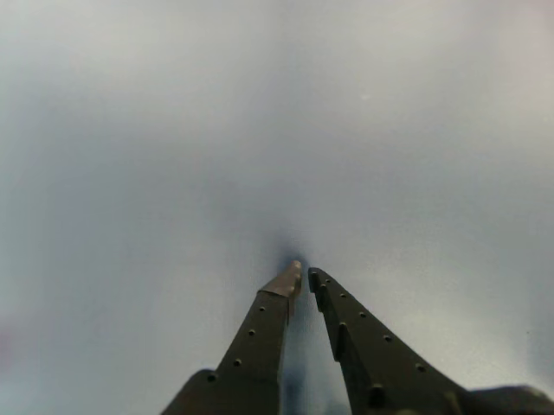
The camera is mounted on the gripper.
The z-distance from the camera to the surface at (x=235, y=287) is 12.6 cm.
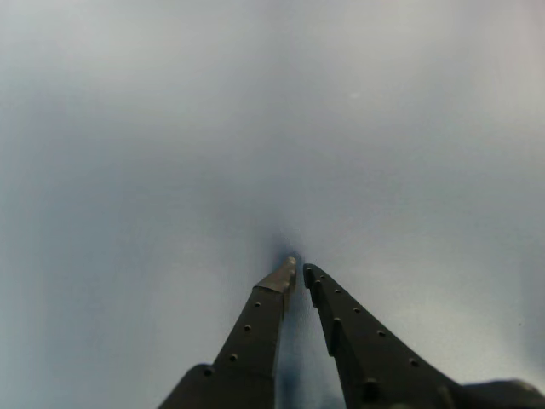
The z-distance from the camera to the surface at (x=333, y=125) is 12.0 cm.
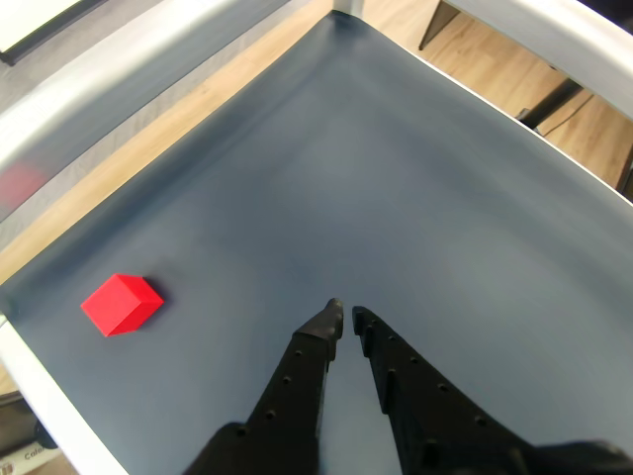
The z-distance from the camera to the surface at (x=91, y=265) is 20.2 cm.
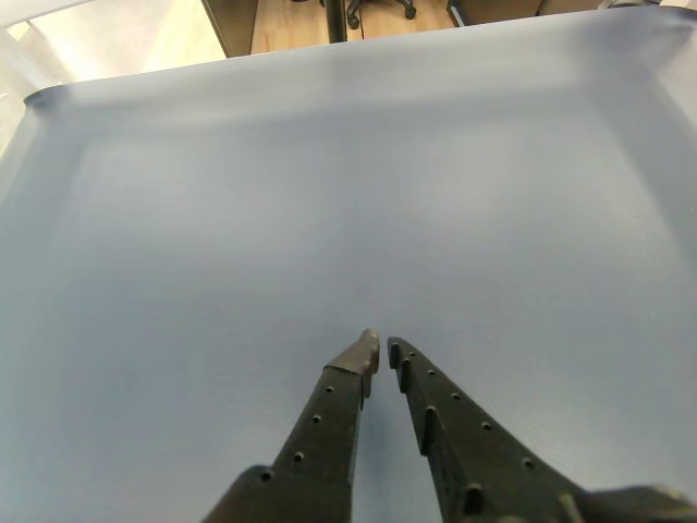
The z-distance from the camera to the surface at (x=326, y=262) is 16.9 cm.
